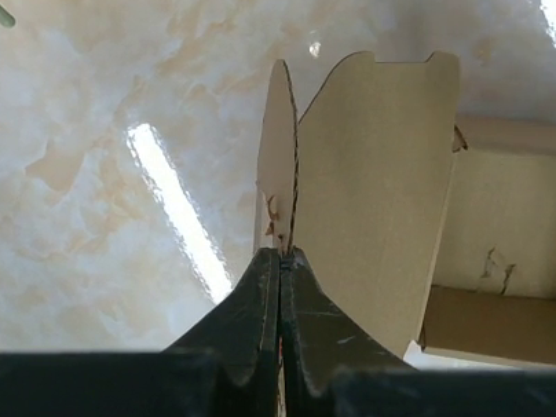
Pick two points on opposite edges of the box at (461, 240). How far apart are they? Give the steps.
Physical size ≈ 12.4 cm
Opposite edges: (420, 341), (511, 121)
Size in the image = sqrt((511 - 420)^2 + (341 - 121)^2) = 238 px
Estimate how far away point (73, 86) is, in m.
0.320
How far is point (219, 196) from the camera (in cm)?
32.8
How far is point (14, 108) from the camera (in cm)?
32.9
